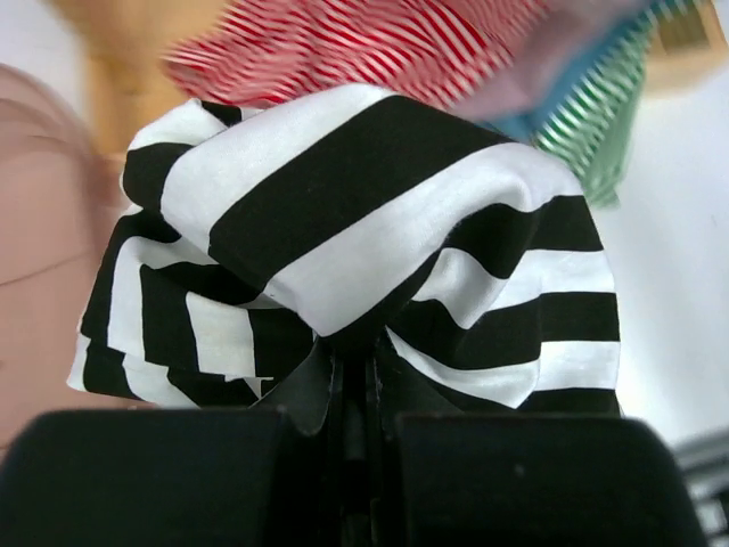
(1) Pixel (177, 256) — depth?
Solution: about 14.8 centimeters
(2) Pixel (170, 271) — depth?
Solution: about 14.5 centimeters
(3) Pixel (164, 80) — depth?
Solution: about 43.7 centimeters
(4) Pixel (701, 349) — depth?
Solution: about 42.2 centimeters
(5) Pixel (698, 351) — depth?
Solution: about 42.1 centimeters
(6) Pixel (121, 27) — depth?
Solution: about 36.6 centimeters
